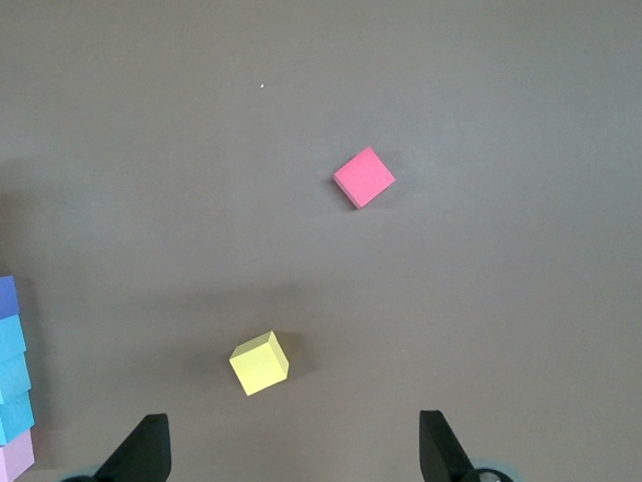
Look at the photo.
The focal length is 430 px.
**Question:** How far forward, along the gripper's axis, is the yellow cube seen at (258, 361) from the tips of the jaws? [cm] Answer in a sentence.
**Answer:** Moving straight along its axis, the tool tip reaches the level of the yellow cube seen at (258, 361) after 42 centimeters.

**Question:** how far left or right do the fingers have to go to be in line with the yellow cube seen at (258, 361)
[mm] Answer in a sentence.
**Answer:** To line the gripper up with the yellow cube seen at (258, 361), it needs to move 76 millimeters left.

